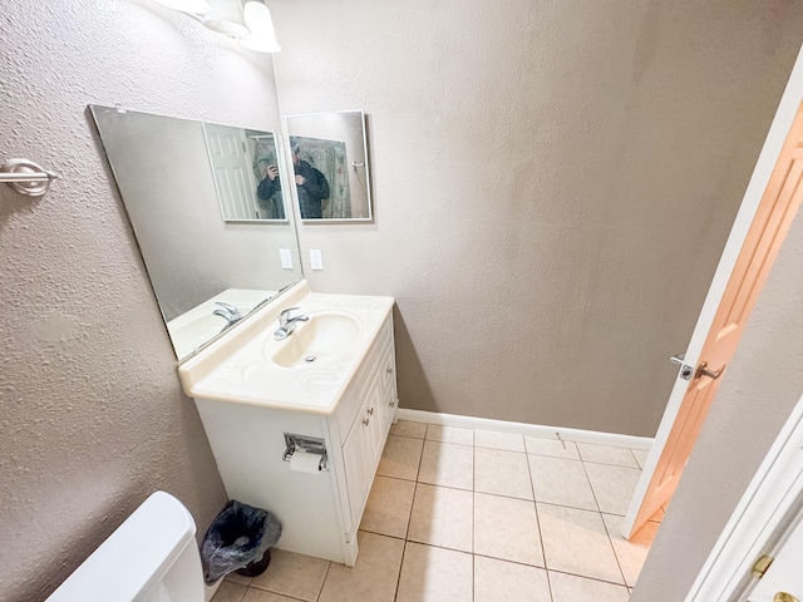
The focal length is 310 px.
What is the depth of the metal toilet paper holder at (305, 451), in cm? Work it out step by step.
Endpoints: (282, 457), (328, 457)
Real span: about 16.0 cm
Span in pixels = 328 - 282 = 46 px
Distance = focal length * real span / span in pixels = 310 * 16.0 / 46 = 107.8 cm
